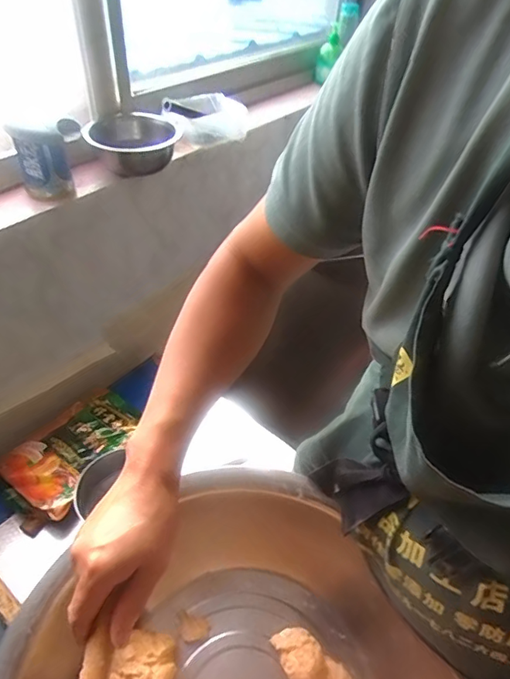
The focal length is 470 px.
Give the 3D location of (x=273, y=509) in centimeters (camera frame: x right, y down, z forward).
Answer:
(2.5, 23.1, 63.7)

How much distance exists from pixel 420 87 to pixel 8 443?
3.308 ft

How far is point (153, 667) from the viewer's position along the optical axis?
0.513 metres

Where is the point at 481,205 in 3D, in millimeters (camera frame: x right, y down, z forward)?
(112, -66, 231)

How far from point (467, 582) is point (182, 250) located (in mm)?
921

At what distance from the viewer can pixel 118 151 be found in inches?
35.51

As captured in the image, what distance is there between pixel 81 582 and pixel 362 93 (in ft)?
1.298

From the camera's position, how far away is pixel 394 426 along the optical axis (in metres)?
0.305

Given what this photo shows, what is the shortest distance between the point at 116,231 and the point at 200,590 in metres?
0.671

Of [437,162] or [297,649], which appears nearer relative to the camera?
[437,162]

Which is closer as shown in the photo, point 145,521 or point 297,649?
point 145,521

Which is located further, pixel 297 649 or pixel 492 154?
pixel 297 649

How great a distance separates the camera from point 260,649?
22.53 inches

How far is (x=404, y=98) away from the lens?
26.6 centimetres

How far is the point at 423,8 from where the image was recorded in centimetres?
25.3

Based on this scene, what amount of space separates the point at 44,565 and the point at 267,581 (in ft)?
1.592

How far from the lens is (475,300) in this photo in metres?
0.243

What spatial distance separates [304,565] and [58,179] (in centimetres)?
74.7

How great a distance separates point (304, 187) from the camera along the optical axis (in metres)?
0.352

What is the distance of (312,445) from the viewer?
1.687ft

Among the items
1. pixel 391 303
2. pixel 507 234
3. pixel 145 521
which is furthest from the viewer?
pixel 145 521

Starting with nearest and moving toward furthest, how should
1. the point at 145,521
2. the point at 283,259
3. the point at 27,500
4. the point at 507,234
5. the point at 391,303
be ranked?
the point at 507,234
the point at 391,303
the point at 145,521
the point at 283,259
the point at 27,500

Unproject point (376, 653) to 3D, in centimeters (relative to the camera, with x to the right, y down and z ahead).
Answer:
(14.5, 37.6, 55.7)
